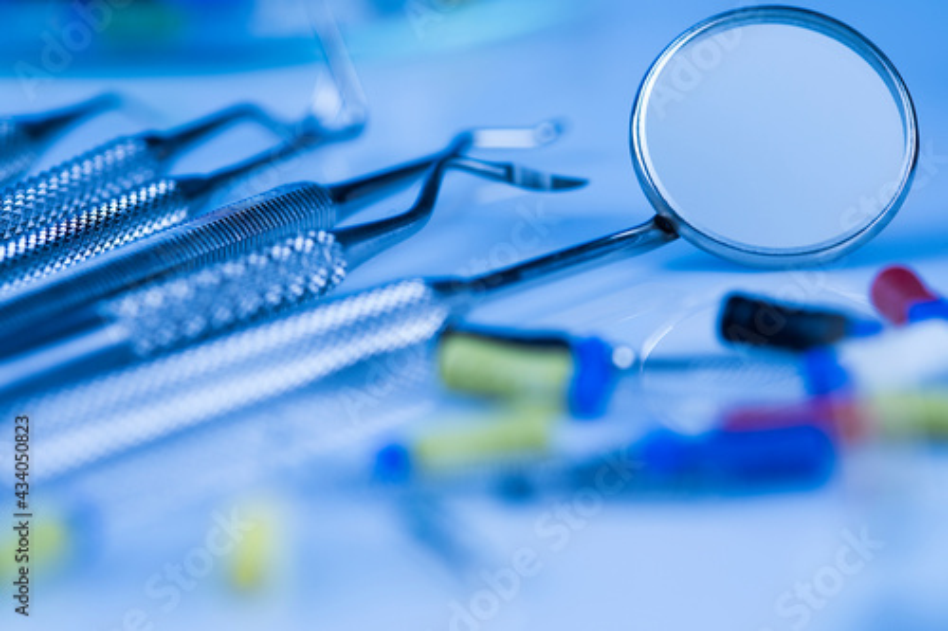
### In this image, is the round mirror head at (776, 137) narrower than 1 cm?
Nope

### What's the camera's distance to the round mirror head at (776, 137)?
14.1 cm

